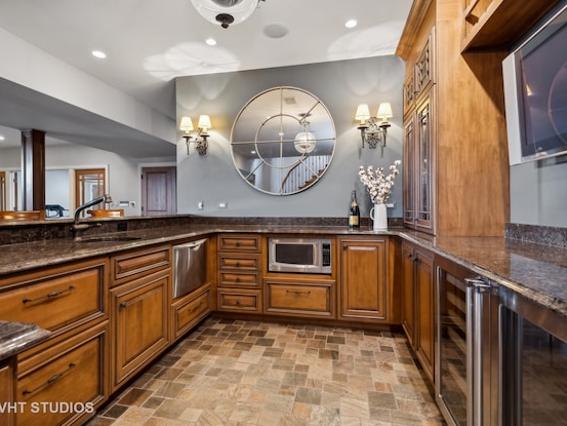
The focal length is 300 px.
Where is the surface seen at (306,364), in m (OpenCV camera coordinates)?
(0.16, 1.07, 2.13)

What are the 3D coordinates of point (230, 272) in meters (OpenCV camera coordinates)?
(-0.53, 0.59, 2.97)

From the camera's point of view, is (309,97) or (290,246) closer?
(290,246)

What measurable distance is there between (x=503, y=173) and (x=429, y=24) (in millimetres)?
1272

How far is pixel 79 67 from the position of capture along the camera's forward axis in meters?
3.49

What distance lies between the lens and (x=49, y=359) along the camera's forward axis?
1.28 meters

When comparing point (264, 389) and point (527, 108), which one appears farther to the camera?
point (264, 389)

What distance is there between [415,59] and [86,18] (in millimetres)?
2940

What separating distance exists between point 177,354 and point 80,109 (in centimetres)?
327

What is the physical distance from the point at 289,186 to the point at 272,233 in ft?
2.68

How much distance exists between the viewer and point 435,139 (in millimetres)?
2151

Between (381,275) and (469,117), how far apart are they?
1390 millimetres

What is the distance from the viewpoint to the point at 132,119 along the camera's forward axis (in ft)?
14.9

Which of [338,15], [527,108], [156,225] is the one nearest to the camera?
[527,108]

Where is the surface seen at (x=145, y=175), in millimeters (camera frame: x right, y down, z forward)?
(-3331, -911, 7122)

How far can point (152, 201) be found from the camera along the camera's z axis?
278 inches

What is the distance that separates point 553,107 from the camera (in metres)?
1.40

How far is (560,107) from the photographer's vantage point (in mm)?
1354

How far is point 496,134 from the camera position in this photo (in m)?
2.05

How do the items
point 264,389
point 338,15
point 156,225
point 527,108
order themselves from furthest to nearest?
point 156,225 > point 338,15 > point 264,389 > point 527,108

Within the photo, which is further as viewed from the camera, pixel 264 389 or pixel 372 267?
pixel 372 267

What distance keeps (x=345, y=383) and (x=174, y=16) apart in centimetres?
314

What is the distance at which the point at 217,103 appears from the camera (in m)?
3.65
